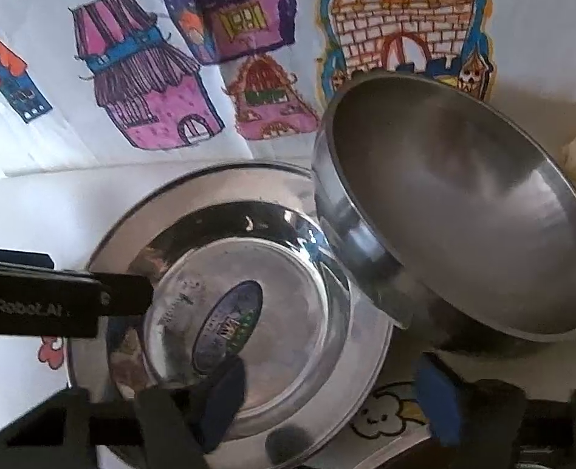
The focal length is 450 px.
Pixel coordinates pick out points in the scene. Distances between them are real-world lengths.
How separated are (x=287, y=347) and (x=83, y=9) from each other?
0.204 metres

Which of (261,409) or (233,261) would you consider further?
(233,261)

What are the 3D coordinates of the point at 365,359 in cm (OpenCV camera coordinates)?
(3.1, 5.0, 17.2)

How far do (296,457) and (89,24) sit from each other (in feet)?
0.775

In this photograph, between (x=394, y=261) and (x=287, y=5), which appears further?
(x=287, y=5)

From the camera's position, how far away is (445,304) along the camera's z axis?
115 millimetres

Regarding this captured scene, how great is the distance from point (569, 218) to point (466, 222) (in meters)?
0.046

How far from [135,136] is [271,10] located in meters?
0.137

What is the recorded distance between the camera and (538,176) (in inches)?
6.80

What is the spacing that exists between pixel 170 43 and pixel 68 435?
20.2 centimetres

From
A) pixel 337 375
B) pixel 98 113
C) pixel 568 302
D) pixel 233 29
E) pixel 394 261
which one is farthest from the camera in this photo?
pixel 98 113

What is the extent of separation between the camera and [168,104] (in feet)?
0.835

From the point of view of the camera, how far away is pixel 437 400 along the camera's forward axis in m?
0.098

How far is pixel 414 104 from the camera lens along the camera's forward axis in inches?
7.11

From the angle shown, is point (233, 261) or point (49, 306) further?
point (233, 261)

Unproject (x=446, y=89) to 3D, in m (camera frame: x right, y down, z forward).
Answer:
(0.068, -0.065, 0.181)

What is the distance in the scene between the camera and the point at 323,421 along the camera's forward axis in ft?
0.554

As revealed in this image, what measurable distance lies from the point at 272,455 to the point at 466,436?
12.1cm

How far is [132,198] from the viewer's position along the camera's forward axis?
28.4 centimetres

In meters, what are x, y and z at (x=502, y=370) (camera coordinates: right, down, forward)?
(0.091, 0.058, 0.170)

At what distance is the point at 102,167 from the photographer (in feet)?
1.018

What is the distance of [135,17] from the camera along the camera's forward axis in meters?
0.203

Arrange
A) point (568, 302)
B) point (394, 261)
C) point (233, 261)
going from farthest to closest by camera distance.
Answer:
point (233, 261), point (568, 302), point (394, 261)
